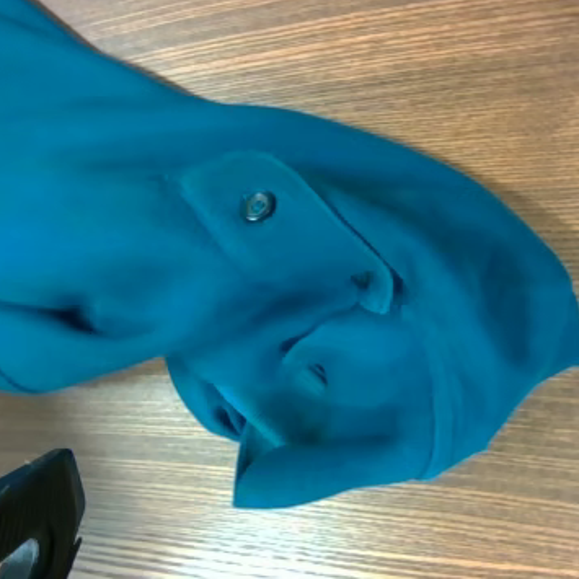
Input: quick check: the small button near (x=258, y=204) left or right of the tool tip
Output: left
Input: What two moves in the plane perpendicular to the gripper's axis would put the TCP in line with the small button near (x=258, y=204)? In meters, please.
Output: 0.029 meters left, 0.023 meters up
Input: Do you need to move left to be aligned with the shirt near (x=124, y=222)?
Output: yes
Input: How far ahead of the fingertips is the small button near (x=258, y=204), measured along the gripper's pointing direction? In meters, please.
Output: approximately 0.095 meters
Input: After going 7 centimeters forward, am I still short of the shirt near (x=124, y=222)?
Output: yes
